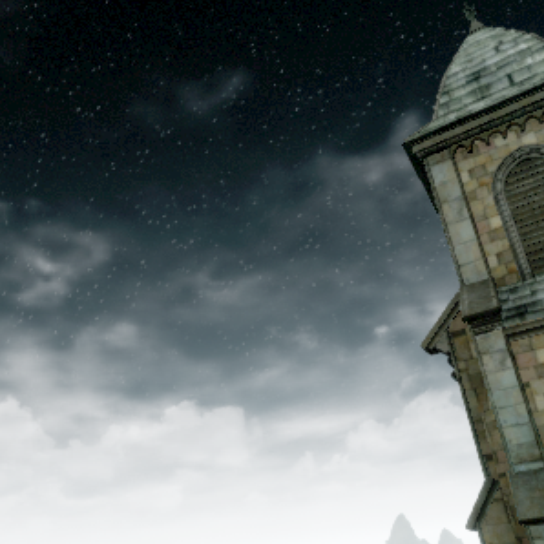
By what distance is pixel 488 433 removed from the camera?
49.2ft

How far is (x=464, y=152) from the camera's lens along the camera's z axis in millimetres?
18090

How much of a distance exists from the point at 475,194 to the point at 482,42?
644cm

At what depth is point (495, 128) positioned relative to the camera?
17.8m

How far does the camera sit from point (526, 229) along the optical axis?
16.5m

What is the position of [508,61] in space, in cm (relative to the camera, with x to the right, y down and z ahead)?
(718, -634, 1936)

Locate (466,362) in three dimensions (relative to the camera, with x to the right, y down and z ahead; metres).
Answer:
(5.14, 2.52, 15.93)

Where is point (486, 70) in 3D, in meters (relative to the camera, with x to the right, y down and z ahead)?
(6.62, -6.16, 19.61)

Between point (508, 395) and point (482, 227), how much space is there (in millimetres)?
4967

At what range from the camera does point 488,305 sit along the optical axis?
1474 cm

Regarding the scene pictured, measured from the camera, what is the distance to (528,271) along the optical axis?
16.1 metres

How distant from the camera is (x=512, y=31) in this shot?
2037 centimetres

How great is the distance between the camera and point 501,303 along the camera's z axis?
1558cm

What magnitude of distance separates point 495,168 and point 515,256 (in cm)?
279

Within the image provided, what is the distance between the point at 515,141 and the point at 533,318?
221 inches

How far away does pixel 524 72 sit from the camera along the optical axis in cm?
1871
